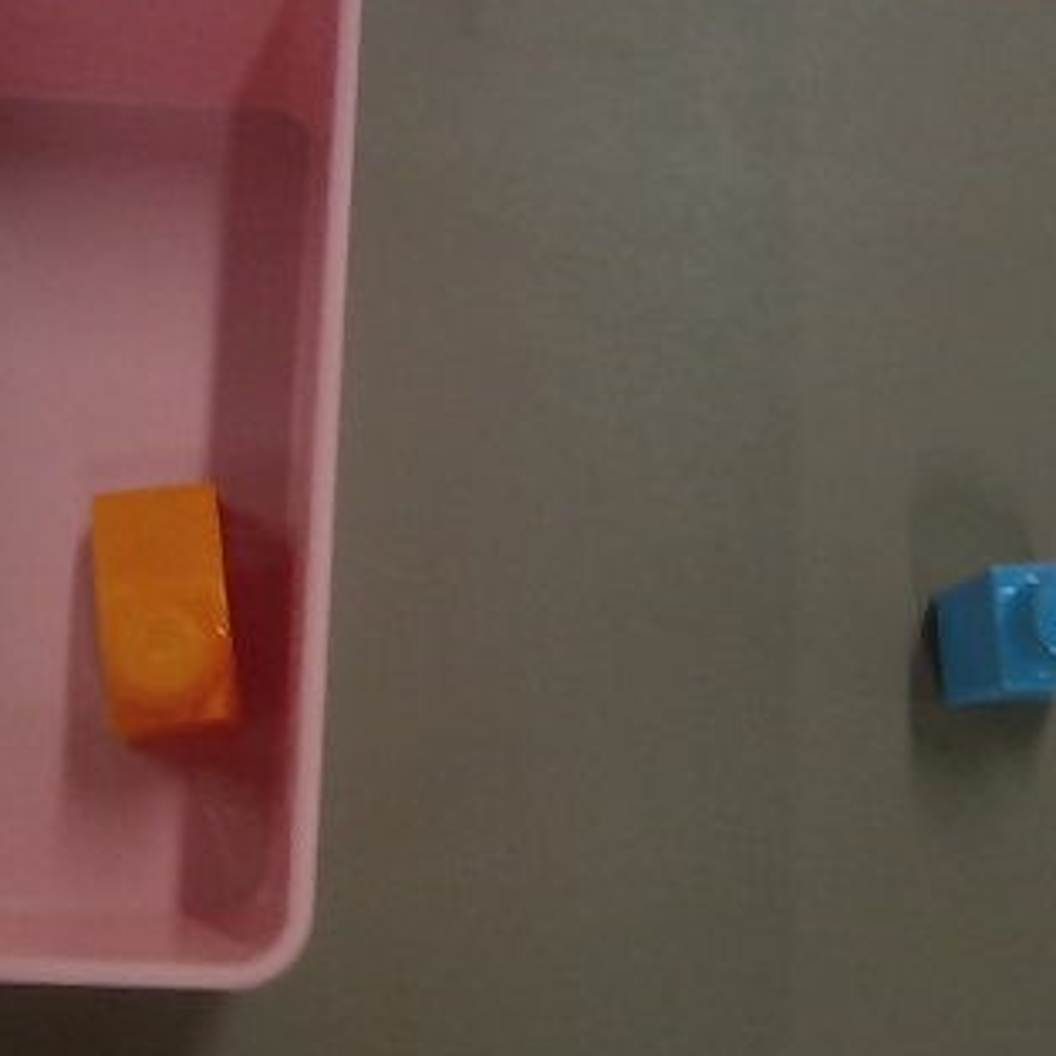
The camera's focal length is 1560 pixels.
would the orange block at (160,534) be more than 2.6 in across
(yes/no)
Answer:
No.
Along the viewing direction, how far away is the orange block at (160,534) (inches)? Digits only.
Answer:
15.1
